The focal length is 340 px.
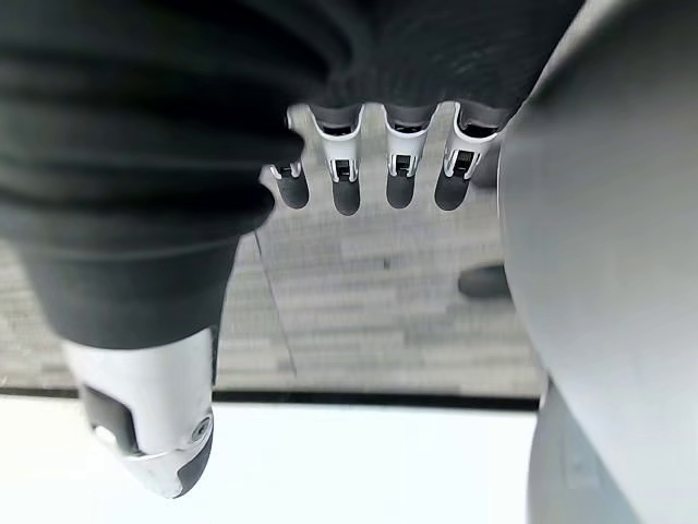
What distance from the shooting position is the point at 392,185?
0.186 metres

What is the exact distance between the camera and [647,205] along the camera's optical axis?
2.46 inches

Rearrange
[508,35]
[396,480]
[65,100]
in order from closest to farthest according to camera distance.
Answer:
[65,100] → [508,35] → [396,480]

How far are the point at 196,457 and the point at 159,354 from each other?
4.4cm

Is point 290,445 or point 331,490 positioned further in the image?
point 290,445

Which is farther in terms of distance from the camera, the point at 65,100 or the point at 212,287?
the point at 212,287

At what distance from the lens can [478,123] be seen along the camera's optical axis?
11.7cm

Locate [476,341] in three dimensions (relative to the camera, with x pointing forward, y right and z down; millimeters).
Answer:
(615, 255, 111)

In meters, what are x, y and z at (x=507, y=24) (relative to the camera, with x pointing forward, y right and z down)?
(0.059, 0.030, -0.045)

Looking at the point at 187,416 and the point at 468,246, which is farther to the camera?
the point at 468,246

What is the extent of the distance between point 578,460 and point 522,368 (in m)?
0.611

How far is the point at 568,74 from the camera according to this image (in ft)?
0.300

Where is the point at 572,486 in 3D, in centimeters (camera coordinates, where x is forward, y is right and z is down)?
(8.6, 6.0, 5.2)

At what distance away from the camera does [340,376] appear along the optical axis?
0.731m

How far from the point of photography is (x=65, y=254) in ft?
0.174

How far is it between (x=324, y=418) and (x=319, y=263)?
0.317m

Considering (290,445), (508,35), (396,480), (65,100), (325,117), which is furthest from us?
(290,445)

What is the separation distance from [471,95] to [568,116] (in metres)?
0.034

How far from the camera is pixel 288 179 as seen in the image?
0.527 ft

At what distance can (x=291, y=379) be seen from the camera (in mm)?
771

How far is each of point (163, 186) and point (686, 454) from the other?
9.5 centimetres

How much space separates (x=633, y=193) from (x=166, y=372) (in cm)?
9.9

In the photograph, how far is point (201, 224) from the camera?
57 millimetres
